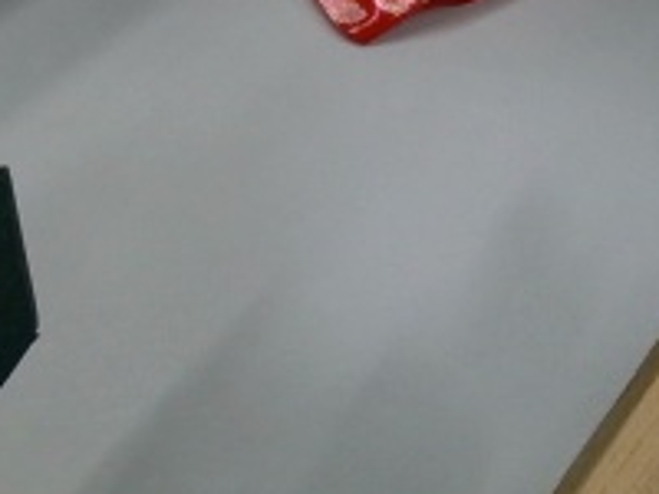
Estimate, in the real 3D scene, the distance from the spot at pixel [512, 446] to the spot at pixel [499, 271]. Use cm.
3.5 centimeters
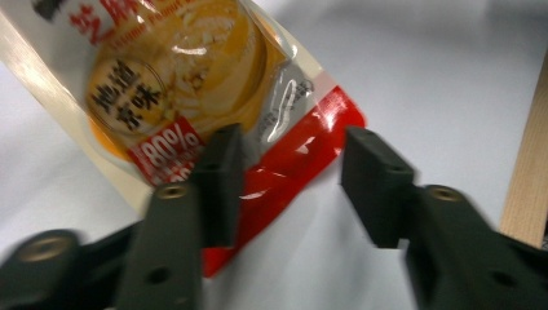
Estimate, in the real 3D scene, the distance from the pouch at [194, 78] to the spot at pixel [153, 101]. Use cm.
1.6 centimeters
